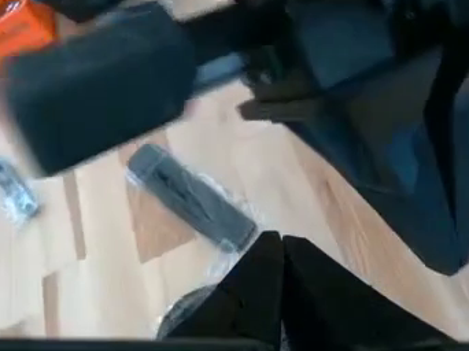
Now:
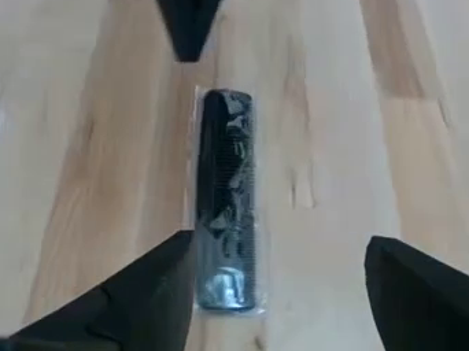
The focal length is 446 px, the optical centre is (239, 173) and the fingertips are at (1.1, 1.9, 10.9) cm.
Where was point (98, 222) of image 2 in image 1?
[386, 250]
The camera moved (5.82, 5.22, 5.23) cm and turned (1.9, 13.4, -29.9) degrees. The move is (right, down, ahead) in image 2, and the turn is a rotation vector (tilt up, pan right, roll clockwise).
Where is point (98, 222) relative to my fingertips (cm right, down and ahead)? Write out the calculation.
Match in image 1: (386, 250)
Lens distortion: small
Corrected for the turn = (386, 250) rotated by (-1.9, -13.4, 29.9) degrees = (223, 297)
Disparity in x = 223 - 98 = 125 px
Pixels from centre = 223 - 239 = -16 px
Depth = (focal length · move right - pixels from centre · move ahead) / disparity = (446 · 5.82 - (-16) · 5.23) / 125 = (2595.72 - (-83.68)) / 125 = 2679.4 / 125 = 21.4 cm
Right of the camera = (x - centre x) · depth / focal length = (98 - 239) · 21.4 / 446 = -6.8 cm
Down from the camera = (y - centre y) · depth / focal length = (222 - 173) · 21.4 / 446 = 2.4 cm
Offset = (right, down, depth) - fingertips = (-6.8, 2.4, 21.4) - (1.1, 1.9, 10.9) = (-7.9, 0.5, 10.5) cm
Between the fingers? no
